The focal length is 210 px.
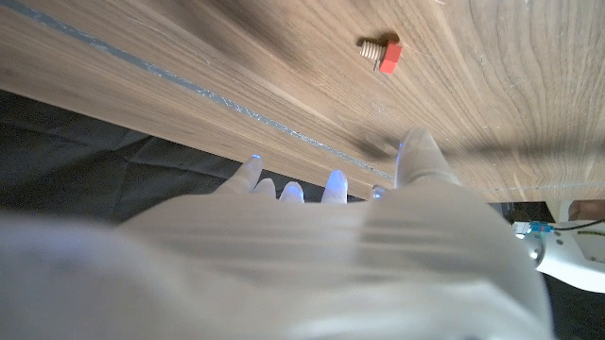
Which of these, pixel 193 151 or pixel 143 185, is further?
pixel 193 151

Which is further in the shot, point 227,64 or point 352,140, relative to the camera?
point 352,140

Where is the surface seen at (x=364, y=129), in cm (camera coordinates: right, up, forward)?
(9.7, 7.3, 35.0)

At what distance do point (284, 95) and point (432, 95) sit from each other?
18.5cm

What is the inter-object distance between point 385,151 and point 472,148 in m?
0.145

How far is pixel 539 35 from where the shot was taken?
0.173m

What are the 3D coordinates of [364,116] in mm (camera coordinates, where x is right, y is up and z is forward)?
(86, 83, 311)

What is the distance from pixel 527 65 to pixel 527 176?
0.418 metres

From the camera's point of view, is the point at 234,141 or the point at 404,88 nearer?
the point at 404,88

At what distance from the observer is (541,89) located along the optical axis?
229 mm

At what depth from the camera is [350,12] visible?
17.0 centimetres

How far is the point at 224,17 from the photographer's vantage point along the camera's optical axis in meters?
0.184

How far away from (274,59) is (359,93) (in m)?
0.110

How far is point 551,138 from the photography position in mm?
320

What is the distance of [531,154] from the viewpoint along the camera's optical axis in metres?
0.374

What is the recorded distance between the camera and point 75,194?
37.9 centimetres

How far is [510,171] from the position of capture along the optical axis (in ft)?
1.516

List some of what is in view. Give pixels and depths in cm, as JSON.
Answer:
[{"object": "screw", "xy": [380, 52], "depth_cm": 18.9}]
